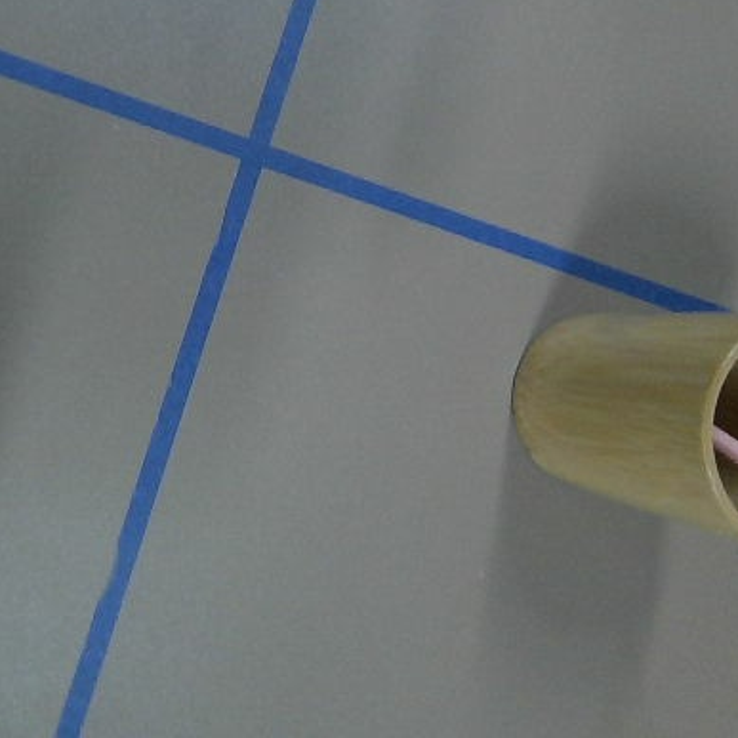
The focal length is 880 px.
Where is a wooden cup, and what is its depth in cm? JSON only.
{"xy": [620, 395], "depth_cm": 33.2}
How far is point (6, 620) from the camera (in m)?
0.37
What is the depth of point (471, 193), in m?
0.41
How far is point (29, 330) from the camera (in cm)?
37.8
